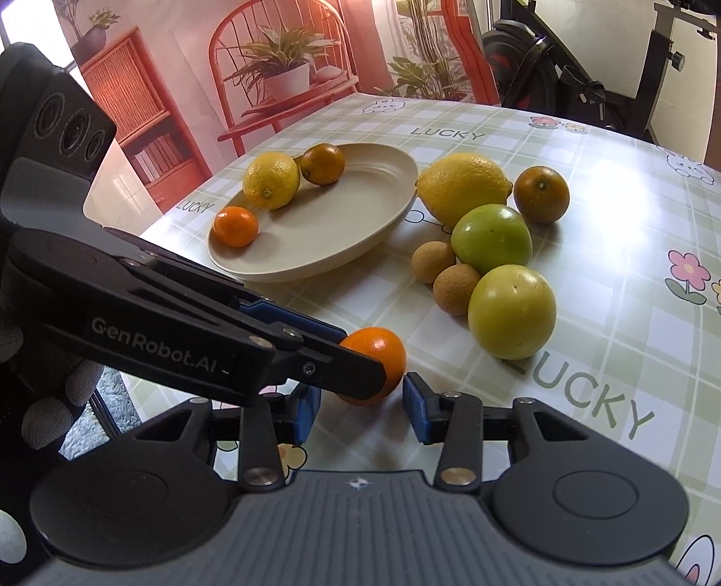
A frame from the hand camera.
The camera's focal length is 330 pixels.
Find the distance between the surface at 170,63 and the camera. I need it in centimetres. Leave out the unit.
61.2
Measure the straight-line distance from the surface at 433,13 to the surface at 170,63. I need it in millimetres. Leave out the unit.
838
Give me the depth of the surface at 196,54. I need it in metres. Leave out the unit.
0.627
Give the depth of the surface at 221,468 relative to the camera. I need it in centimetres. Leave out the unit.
15.9
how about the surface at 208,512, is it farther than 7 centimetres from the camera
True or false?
False.
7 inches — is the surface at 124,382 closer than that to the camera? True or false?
False.
